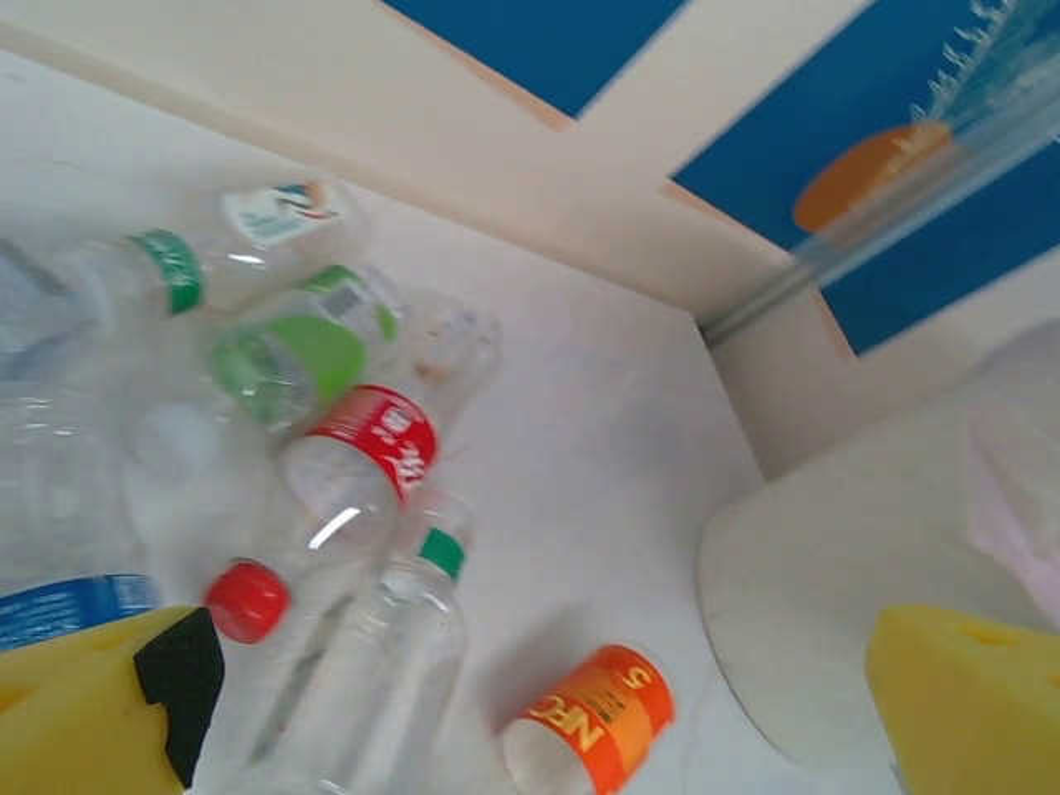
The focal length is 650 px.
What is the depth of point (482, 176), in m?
0.526
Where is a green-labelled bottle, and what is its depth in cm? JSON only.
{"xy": [290, 358], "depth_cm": 30.1}
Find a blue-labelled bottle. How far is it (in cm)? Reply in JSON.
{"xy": [67, 605], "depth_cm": 19.4}
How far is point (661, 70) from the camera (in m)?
0.480
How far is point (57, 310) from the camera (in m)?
0.249
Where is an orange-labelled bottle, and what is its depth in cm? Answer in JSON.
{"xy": [588, 721], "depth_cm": 31.1}
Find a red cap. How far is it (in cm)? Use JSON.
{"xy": [247, 602], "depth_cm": 24.6}
